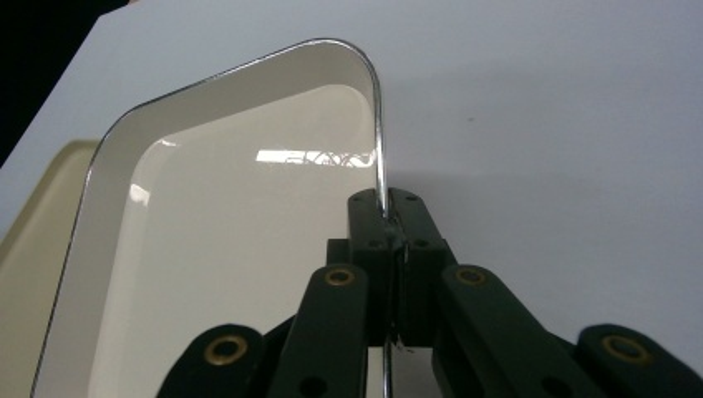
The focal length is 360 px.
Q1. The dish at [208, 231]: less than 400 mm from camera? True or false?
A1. True.

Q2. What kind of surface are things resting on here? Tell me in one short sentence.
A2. They are on a plain, pale white or greyish surface.

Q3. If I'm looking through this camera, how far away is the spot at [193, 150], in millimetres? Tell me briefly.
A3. Around 214 mm.

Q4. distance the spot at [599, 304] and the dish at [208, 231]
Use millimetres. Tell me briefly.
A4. ~174 mm

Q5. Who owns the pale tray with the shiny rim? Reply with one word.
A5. Unknown

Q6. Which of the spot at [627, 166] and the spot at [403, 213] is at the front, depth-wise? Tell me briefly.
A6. That's the spot at [403, 213].

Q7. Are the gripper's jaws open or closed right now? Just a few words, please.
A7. Closed on the tray's rim

